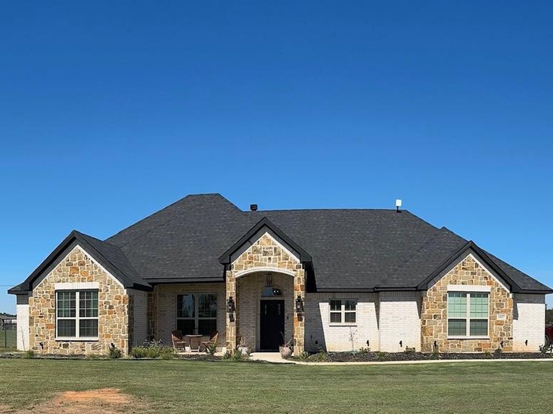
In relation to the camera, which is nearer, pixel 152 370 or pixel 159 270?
pixel 152 370

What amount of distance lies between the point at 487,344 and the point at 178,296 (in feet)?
46.0

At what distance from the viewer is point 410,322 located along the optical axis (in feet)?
103

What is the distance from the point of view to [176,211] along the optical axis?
38.0 metres

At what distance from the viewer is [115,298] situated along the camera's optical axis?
95.0ft

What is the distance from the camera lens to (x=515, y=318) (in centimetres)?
3254

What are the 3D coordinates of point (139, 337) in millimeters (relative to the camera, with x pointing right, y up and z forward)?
(-5974, -5683, 30429)

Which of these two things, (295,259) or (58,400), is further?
(295,259)

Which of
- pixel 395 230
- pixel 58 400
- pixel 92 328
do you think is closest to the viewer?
pixel 58 400

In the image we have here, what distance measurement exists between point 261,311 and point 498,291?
34.9 feet

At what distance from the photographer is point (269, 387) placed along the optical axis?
18424mm

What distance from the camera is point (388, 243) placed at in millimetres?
35800

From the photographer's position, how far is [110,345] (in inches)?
1130

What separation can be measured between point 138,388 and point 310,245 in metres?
18.8

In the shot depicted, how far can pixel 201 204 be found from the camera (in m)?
38.2

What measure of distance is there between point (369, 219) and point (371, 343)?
867cm

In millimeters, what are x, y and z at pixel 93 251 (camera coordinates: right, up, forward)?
(-7612, -1865, 29122)

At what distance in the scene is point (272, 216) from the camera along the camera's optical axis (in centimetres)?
3850

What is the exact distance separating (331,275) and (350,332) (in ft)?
8.99

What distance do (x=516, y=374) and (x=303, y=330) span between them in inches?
365

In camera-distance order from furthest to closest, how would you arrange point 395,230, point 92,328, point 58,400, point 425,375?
1. point 395,230
2. point 92,328
3. point 425,375
4. point 58,400

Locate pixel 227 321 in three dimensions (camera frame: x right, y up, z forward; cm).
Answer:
(-202, -478, 2914)

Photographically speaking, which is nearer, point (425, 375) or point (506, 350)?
point (425, 375)
